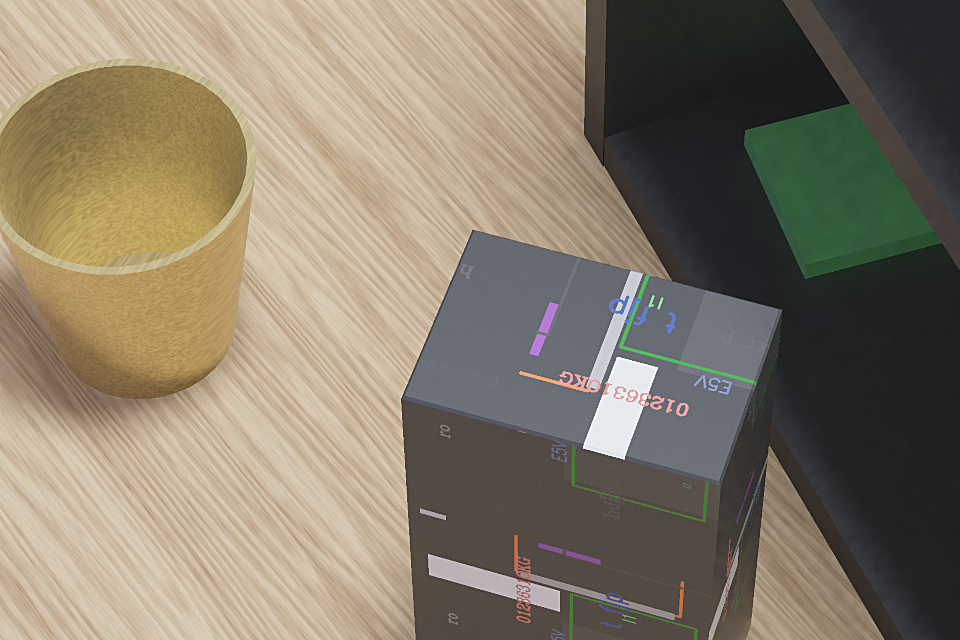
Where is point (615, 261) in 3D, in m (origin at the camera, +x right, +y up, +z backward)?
(0.047, 0.020, -1.173)

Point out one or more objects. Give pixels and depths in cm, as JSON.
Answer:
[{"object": "cup", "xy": [129, 202], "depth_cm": 115.5}]

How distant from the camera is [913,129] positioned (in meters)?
0.917

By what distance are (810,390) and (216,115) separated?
218 mm

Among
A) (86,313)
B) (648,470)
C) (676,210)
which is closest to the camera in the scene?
(648,470)

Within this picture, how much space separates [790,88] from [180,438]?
25.3 cm

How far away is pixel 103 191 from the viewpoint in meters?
1.149

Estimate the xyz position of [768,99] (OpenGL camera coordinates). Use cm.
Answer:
(10.3, 7.9, -119.3)

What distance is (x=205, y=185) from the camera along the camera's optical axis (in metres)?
1.138

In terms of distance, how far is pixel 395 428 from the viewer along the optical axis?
113.3 centimetres

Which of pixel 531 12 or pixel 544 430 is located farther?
pixel 531 12

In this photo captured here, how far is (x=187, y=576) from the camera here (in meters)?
1.100

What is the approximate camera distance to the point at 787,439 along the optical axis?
3.638 ft

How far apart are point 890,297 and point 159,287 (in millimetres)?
252

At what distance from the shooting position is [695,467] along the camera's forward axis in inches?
35.93

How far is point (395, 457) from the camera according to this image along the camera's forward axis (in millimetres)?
1126

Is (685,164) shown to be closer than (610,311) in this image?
No

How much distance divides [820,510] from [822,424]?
31 mm
